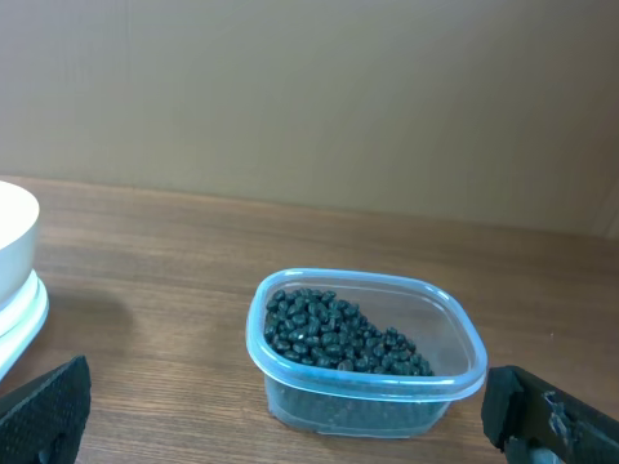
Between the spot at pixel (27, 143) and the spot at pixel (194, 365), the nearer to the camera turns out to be the spot at pixel (194, 365).
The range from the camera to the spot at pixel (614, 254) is twenty-five inches.
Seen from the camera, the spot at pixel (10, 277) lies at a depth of eleven inches.
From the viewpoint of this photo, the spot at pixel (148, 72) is twenty-two inches away.
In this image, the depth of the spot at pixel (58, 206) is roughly twenty-one inches.
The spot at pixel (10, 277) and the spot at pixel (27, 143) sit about sixteen inches from each other.
